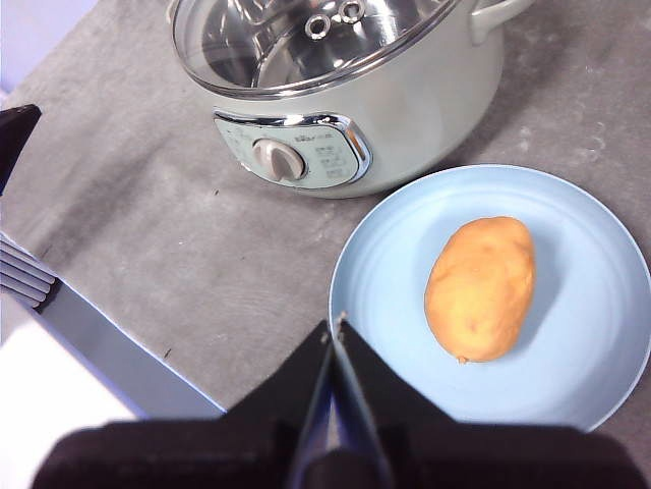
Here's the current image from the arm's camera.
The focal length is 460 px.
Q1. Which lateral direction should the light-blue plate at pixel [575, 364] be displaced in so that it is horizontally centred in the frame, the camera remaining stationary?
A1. Left.

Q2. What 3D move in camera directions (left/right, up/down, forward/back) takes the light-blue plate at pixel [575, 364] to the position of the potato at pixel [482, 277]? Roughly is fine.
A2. 6 cm to the left, 5 cm up, 2 cm back.

